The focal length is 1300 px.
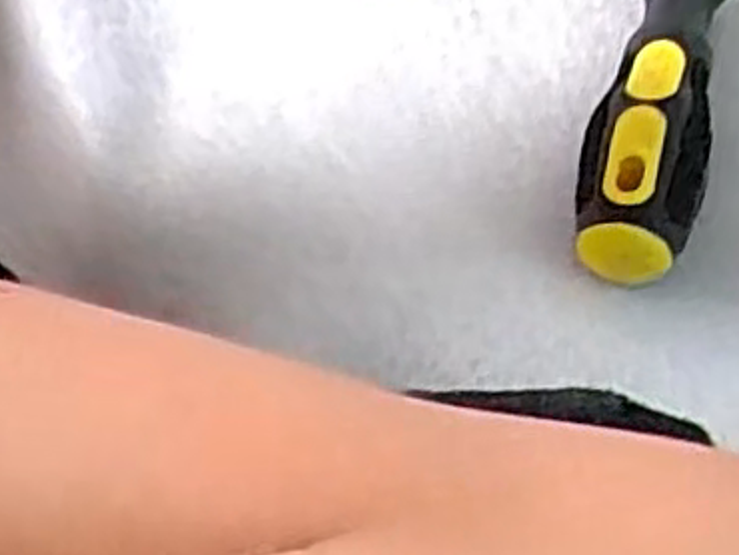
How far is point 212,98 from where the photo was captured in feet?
1.214

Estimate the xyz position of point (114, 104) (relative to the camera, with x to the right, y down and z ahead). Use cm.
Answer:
(-7.1, -4.8, 35.9)

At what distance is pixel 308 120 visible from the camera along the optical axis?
36.9 cm

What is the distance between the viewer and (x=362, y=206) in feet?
1.167

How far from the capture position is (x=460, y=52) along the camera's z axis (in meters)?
0.386

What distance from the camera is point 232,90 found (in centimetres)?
37.2

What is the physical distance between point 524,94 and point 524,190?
1.40 inches

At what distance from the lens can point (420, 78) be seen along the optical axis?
0.383 meters

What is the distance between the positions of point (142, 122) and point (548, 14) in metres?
0.129

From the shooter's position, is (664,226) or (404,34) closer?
(664,226)

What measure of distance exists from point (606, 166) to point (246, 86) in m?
0.108

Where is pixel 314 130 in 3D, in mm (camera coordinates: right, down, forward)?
(-16, -42, 367)

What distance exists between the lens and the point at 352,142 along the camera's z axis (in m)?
0.367

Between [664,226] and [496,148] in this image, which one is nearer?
[664,226]

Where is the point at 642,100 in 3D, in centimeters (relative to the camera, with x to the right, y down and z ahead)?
(7.3, -4.7, 34.8)

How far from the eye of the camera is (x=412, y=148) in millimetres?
368

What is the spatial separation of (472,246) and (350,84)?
0.065 metres

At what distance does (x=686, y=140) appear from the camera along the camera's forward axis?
337 millimetres

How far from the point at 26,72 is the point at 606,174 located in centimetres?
16.3

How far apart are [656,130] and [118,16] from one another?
157 millimetres

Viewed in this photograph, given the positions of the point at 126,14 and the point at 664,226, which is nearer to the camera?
the point at 664,226
